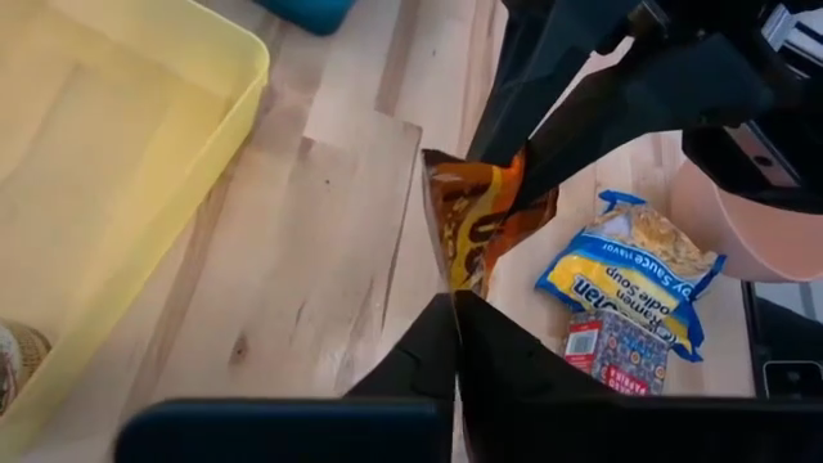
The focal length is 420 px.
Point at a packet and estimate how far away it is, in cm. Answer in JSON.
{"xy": [630, 269], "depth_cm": 31.6}
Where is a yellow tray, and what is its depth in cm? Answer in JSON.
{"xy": [133, 75], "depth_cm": 27.4}
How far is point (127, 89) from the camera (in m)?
0.270
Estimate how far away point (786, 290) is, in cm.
44.3
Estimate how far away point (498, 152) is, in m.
0.117
